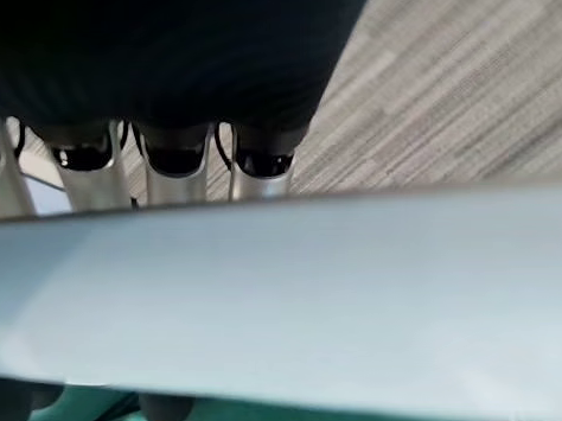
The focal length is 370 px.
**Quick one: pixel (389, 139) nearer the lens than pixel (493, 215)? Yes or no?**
no

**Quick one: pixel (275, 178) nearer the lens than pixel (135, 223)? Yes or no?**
no

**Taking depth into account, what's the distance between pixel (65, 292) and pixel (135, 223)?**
18 mm

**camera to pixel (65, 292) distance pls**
66 mm

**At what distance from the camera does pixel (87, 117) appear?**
62 mm

